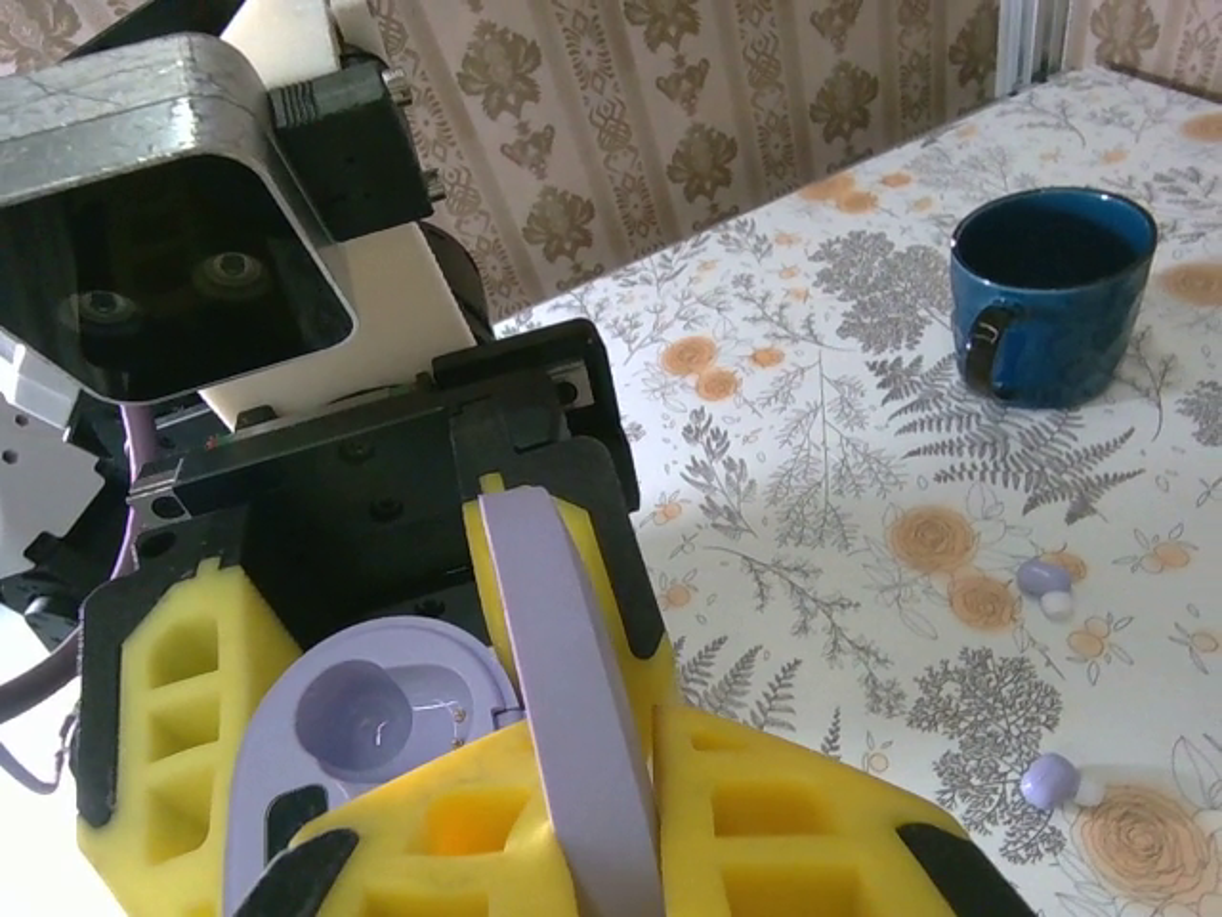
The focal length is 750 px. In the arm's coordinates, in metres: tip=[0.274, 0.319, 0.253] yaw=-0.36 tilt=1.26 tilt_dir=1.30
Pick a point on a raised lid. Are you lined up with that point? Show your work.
Raised lid: at (564, 667)
Going straight down, the gripper lands at: (625, 742)
Gap right in the image: about 0.001 m
Gap up in the image: about -0.006 m (measured in the arm's xy plane; from this camera angle, the point appears above the landing spot)
Image right, in the arm's axes = (cos(yaw), sin(yaw)) = (cos(-0.36), sin(-0.36)) = (0.936, -0.352)
Image up, in the arm's axes = (-sin(yaw), cos(yaw)) = (0.352, 0.936)
Move = gap right * image right + gap up * image up = 0.001 * (0.936, -0.352) + (-0.006) * (0.352, 0.936) = (-0.001, -0.006) m
Target = tip + move = (0.274, 0.319) + (-0.001, -0.006) = (0.273, 0.313) m
Distance to move = sqrt((-0.001)^2 + (-0.006)^2) = 0.006 m
Lined up (within 0.02 m)? 0.006 < 0.02, so yes
